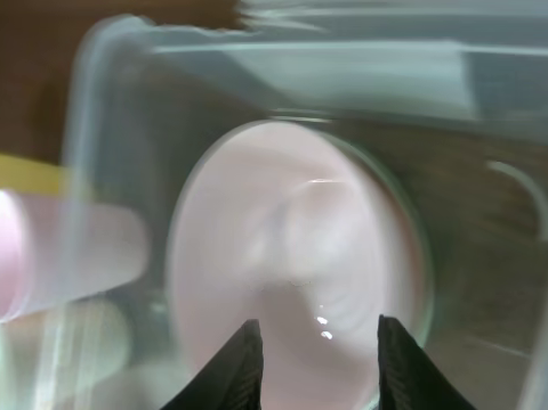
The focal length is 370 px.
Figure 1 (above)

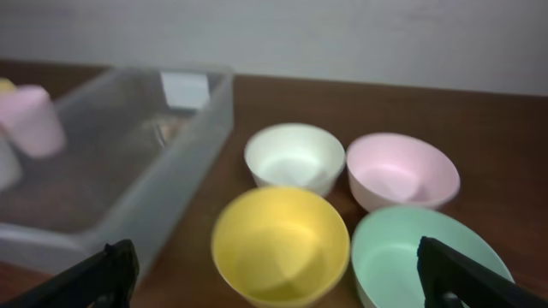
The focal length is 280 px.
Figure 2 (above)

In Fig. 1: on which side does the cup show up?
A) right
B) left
B) left
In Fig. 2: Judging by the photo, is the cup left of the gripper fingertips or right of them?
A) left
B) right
B) right
